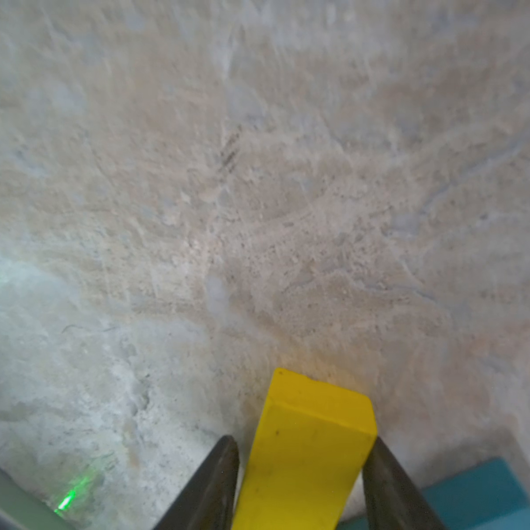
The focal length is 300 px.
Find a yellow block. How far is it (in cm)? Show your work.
Location: (317, 429)
Endpoints: (252, 447), (356, 478)
Span in pixels = sqrt((356 - 252)^2 + (478 - 447)^2) = 109 px
Real span: about 2.8 cm
Distance = focal length * real span / span in pixels = 300 * 2.8 / 109 = 7.7 cm
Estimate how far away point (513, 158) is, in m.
0.065
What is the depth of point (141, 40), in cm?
6.5
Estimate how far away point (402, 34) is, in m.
0.061
